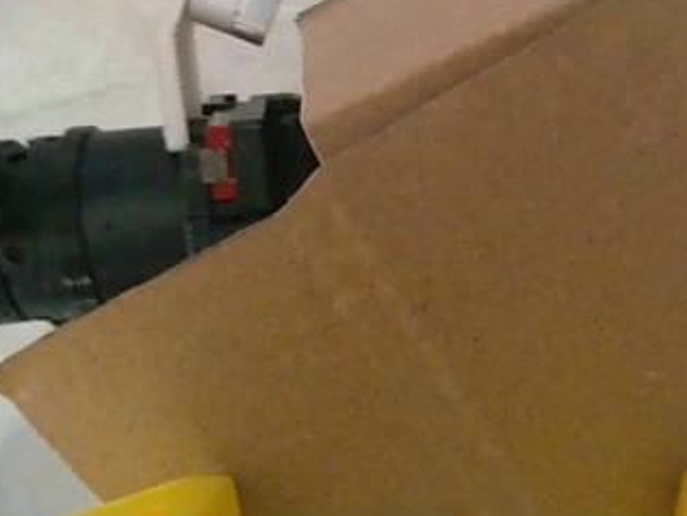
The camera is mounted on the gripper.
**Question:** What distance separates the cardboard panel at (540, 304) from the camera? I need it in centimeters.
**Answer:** Somewhere near 8.4 centimeters.

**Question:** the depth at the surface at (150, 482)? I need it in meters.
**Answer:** Close to 0.095 meters.

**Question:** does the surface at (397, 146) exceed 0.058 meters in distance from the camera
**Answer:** Yes

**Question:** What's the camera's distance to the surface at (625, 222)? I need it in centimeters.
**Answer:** Maybe 8.1 centimeters.

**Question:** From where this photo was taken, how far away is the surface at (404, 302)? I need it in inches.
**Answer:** Approximately 3.3 inches.

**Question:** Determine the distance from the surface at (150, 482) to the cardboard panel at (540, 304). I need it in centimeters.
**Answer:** Approximately 4.6 centimeters.

